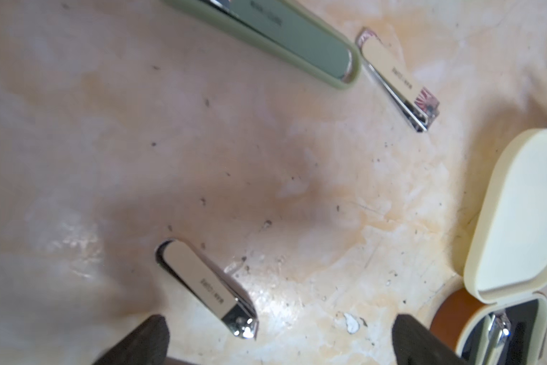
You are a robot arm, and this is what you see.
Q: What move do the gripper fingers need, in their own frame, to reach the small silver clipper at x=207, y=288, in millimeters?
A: left 30 millimeters, then up 7 millimeters, then forward 12 millimeters
